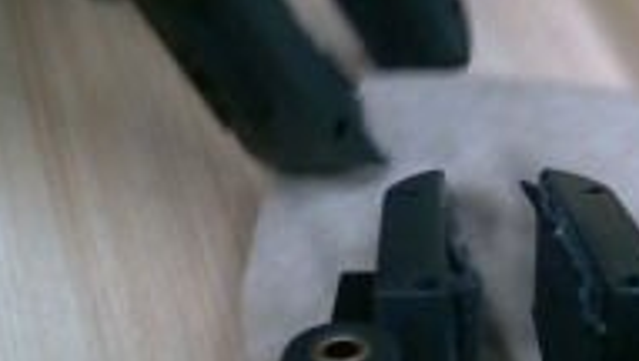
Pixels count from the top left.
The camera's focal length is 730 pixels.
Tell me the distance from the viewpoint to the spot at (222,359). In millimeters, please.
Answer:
Roughly 124 mm
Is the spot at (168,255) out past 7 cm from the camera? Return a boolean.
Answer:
True
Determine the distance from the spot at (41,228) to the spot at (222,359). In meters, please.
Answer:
Roughly 0.040 m
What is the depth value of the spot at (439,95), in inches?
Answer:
Roughly 4.8 in
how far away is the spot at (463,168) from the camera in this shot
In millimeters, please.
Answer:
Roughly 108 mm
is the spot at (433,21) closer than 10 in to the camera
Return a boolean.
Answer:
True
